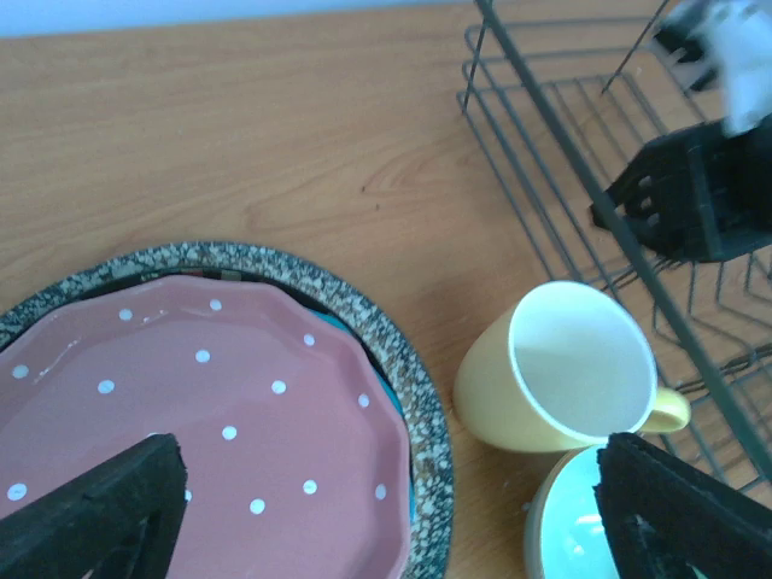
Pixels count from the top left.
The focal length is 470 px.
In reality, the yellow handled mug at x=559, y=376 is 0.11 m wide.
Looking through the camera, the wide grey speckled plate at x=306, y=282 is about 0.30 m away.
